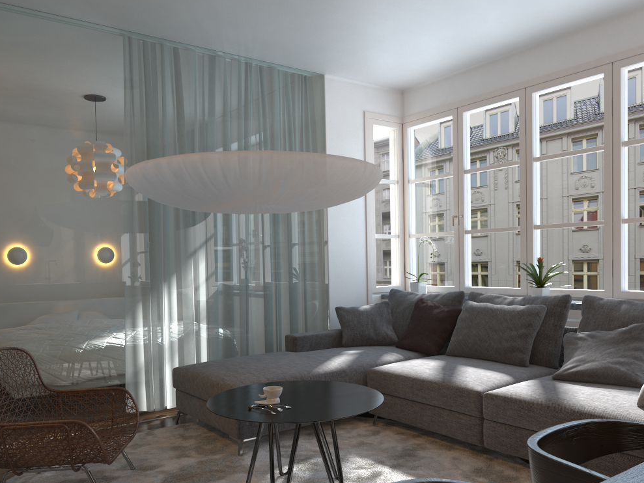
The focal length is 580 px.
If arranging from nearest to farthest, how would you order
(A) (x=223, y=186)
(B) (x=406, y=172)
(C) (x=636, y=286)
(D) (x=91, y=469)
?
(A) (x=223, y=186)
(D) (x=91, y=469)
(B) (x=406, y=172)
(C) (x=636, y=286)

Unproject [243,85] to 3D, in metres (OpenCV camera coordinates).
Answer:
(-0.63, -1.24, 4.73)

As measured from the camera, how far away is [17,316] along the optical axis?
144 inches

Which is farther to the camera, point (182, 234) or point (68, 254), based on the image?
point (182, 234)

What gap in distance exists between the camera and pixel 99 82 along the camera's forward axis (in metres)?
4.06

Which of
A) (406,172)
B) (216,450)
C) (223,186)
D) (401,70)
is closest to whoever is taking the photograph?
(223,186)

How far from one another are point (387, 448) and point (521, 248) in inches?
83.9

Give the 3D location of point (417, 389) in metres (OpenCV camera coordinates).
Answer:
(0.58, 0.90, 3.45)

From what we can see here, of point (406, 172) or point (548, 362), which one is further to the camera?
point (406, 172)

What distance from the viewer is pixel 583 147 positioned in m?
59.1

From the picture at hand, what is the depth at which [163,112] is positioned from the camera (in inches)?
170

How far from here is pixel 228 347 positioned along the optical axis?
4526 millimetres

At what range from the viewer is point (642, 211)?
5472 centimetres

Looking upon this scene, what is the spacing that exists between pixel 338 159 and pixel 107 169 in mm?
1978

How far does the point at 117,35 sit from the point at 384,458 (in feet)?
11.0

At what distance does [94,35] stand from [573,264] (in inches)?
2436

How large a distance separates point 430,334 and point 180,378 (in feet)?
6.01

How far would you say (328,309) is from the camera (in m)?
5.13

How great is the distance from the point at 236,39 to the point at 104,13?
3.02 ft

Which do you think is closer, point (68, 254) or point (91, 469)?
point (91, 469)

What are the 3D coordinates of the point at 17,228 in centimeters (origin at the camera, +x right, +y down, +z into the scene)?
(-194, -8, 370)

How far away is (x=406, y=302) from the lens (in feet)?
15.7

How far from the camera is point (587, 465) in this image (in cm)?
258
